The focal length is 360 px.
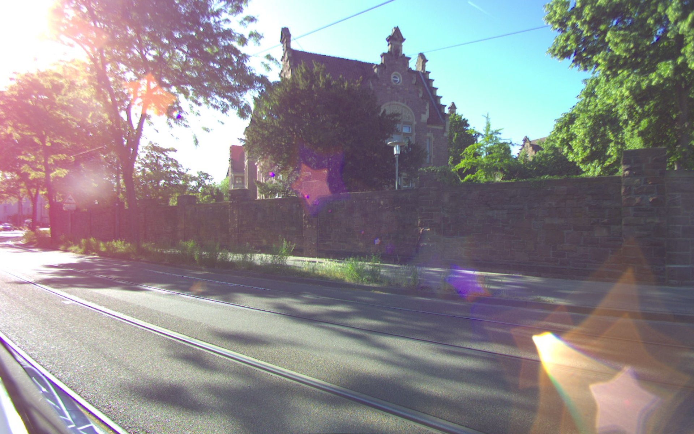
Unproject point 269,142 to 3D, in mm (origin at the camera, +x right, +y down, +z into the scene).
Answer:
(-3606, -3543, 17983)

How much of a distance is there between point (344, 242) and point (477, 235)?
451 cm

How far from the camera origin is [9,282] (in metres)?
9.49

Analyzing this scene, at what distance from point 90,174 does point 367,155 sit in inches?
1218

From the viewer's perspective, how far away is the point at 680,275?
23.4ft

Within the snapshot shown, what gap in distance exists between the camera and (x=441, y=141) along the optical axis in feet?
124

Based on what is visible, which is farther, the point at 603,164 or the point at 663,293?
the point at 603,164

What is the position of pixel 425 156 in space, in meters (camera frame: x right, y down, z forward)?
(4.69, -3.23, 20.03)

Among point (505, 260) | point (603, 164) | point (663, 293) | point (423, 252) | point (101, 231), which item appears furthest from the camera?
point (101, 231)

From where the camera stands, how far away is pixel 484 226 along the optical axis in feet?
31.5

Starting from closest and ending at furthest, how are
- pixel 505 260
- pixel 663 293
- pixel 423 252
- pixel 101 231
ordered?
pixel 663 293 < pixel 505 260 < pixel 423 252 < pixel 101 231

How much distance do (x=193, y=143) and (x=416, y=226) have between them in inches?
568

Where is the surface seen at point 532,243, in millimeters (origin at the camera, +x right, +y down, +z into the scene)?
(4682, 651, 8854)

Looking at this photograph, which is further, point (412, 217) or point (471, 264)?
point (412, 217)

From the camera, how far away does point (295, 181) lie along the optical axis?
83.7 feet

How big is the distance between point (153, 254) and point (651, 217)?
1600 cm

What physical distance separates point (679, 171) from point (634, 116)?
7917 mm

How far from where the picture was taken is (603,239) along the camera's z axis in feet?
26.3

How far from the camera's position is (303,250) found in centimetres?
1375

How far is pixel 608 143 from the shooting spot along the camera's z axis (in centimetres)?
1508

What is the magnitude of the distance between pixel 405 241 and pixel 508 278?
331cm

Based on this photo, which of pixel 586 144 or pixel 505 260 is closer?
pixel 505 260

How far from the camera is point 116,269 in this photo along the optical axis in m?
12.4
